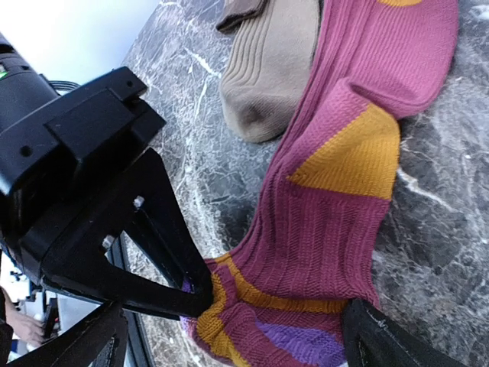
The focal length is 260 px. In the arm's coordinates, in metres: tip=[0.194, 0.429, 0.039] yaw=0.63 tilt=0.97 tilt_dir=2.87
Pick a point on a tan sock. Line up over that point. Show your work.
Tan sock: pixel (267, 69)
Going straight down, the gripper lands at: (271, 307)
Gap right in the picture: about -0.005 m
Gap up in the picture: about 0.136 m
Picture right, in the arm's axes = (cos(yaw), sin(yaw)) = (cos(0.63), sin(0.63)) = (0.808, 0.589)
Picture up, in the arm's axes = (-sin(yaw), cos(yaw)) = (-0.589, 0.808)
Move = gap right * picture right + gap up * picture up = -0.005 * (0.808, 0.589) + 0.136 * (-0.589, 0.808) = (-0.084, 0.107) m
New position = tip + move = (0.194, 0.429) + (-0.084, 0.107) = (0.110, 0.536) m
Length of the move = sqrt((-0.084)^2 + 0.107^2) = 0.136 m
Lined up to begin with (within 0.02 m)? 0.136 >= 0.02, so no
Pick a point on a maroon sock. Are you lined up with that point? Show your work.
Maroon sock: pixel (336, 222)
Going straight down, the gripper lands at: (271, 307)
Gap right in the picture: about 0.031 m
Gap up in the picture: about 0.037 m
Picture right, in the arm's axes = (cos(yaw), sin(yaw)) = (cos(0.63), sin(0.63)) = (0.808, 0.589)
Picture up, in the arm's axes = (-sin(yaw), cos(yaw)) = (-0.589, 0.808)
Move = gap right * picture right + gap up * picture up = 0.031 * (0.808, 0.589) + 0.037 * (-0.589, 0.808) = (0.003, 0.048) m
New position = tip + move = (0.194, 0.429) + (0.003, 0.048) = (0.197, 0.477) m
Length of the move = sqrt(0.003^2 + 0.048^2) = 0.048 m
Lined up (within 0.02 m)? 0.048 >= 0.02, so no
